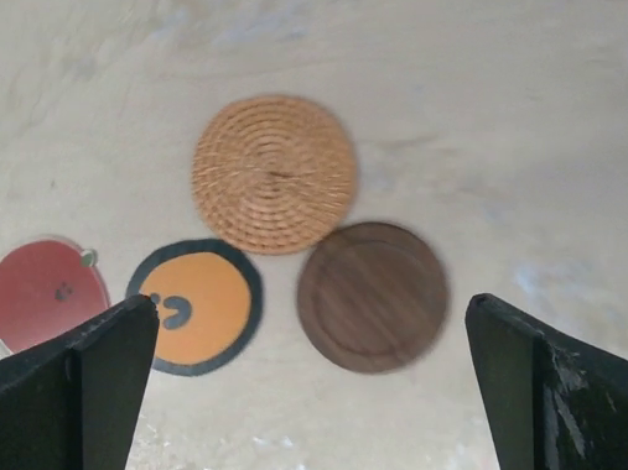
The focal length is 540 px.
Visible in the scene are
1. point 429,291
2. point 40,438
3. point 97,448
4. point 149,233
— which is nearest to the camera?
point 40,438

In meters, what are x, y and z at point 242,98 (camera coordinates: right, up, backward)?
(-0.044, 0.084, -0.333)

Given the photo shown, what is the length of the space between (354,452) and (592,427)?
0.853ft

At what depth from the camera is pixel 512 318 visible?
120 mm

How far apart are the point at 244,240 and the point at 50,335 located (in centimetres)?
13.9

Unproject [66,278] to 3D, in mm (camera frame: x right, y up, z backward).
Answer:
(-156, -28, -339)

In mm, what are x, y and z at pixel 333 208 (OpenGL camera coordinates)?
(12, 16, -323)

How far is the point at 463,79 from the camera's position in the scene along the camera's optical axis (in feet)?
1.06

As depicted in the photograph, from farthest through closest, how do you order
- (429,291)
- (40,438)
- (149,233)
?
(149,233), (429,291), (40,438)

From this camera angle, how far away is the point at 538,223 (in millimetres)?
316

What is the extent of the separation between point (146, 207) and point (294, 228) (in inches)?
3.69

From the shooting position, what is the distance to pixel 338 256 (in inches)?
12.58

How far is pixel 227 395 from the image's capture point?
1.077 ft

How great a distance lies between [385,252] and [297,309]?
0.207ft

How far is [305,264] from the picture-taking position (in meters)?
0.33

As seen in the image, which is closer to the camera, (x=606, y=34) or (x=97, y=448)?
(x=97, y=448)

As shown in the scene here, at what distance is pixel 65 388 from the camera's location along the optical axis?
9.5 centimetres

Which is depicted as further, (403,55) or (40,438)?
(403,55)

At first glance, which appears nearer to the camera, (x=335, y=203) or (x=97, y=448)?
(x=97, y=448)

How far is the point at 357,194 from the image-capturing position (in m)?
0.33

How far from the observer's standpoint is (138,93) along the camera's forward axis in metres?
0.34

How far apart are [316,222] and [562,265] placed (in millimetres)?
147

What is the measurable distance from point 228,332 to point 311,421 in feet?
0.24
